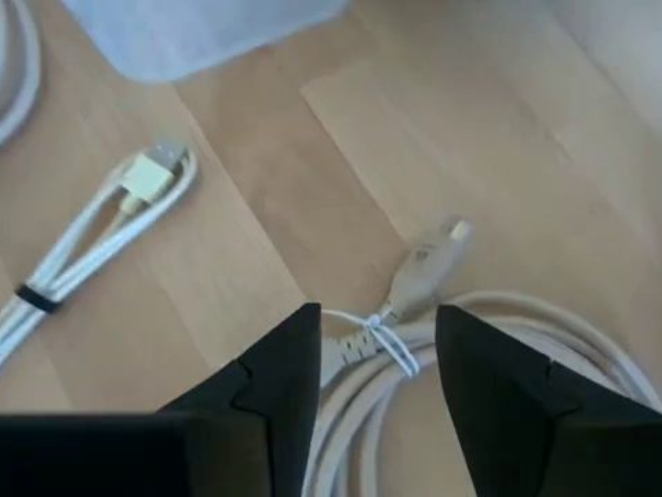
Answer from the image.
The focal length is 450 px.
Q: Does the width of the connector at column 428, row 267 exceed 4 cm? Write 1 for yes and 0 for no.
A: 0
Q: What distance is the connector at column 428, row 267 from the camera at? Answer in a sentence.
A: From where the picture was taken, the connector at column 428, row 267 is about 0.188 m away.
